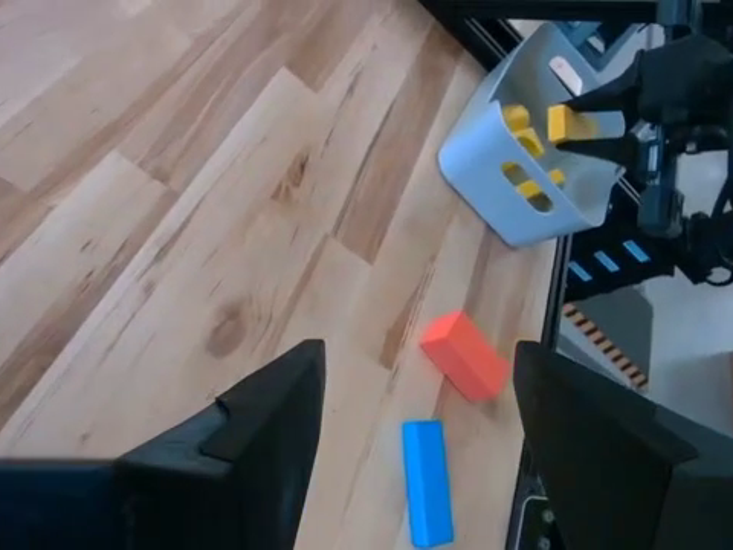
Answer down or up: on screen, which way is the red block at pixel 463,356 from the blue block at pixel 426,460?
up

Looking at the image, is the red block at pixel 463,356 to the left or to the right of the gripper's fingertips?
right

